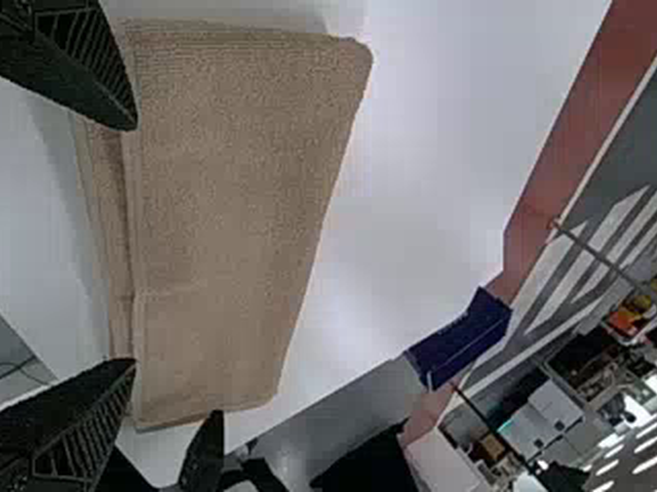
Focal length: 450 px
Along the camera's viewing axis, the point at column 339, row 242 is 0.48 m out.
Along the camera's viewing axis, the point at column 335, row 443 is 4.28 m out.
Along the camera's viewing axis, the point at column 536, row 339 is 6.25 m out.
